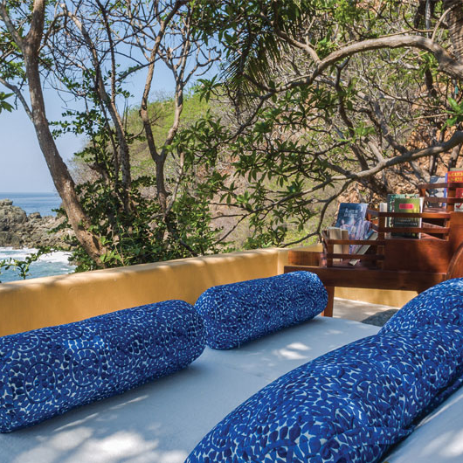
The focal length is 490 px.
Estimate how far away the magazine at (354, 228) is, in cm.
324.0
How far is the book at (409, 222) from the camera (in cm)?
265.8
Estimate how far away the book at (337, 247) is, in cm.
285.4
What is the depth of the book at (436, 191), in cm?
331.6
